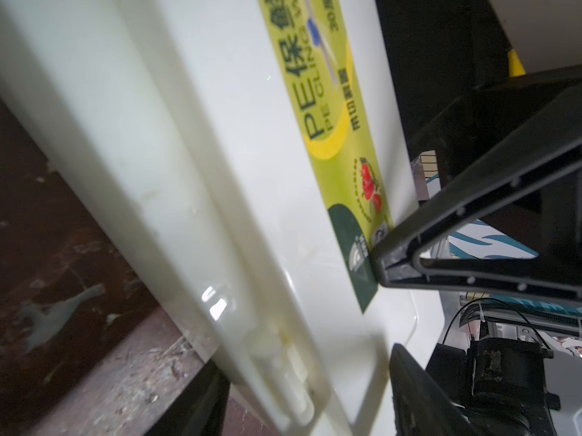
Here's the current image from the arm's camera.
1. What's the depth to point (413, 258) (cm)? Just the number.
8
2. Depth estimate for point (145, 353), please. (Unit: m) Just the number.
0.11
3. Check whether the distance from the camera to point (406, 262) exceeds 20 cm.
nope
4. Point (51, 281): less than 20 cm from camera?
yep
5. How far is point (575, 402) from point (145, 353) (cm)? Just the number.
36
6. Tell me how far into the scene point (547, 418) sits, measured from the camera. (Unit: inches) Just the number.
8
